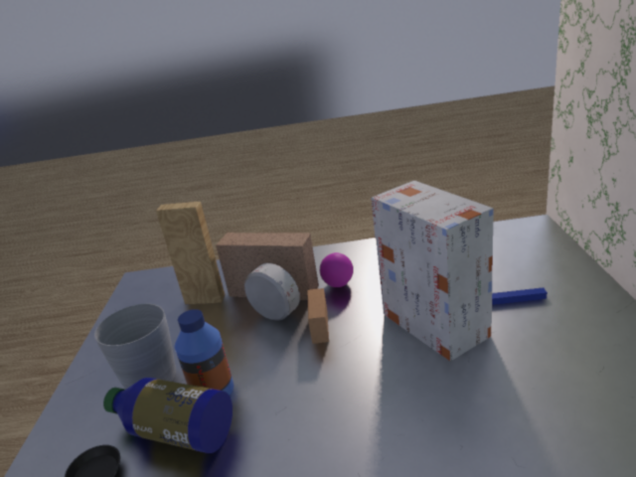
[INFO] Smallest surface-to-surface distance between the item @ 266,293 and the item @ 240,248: 1.3cm
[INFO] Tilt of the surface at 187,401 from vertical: 77°
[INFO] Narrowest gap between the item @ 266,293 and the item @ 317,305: 1.3cm
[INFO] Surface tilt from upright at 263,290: 0°
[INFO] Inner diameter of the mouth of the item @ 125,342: 8.7cm
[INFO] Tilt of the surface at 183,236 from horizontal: 90°
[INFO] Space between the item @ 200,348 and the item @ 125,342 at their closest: 2.9cm
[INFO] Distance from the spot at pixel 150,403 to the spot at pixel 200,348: 8.1cm
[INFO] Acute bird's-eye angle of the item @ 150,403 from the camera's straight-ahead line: 65°
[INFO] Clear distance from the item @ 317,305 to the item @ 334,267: 4.7cm
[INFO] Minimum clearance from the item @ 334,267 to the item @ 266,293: 6.5cm
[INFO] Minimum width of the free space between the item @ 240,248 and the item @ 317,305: 3.5cm
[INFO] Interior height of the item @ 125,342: 8.6cm
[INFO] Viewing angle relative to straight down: 63°
